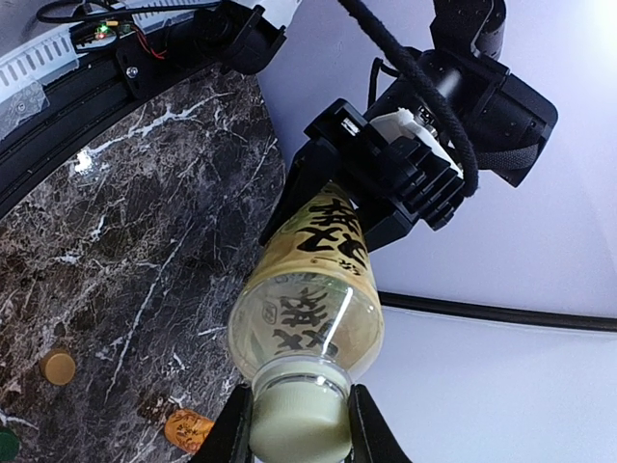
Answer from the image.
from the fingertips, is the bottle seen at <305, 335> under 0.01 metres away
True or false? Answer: false
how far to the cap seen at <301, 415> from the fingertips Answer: It measures 0.8 inches.
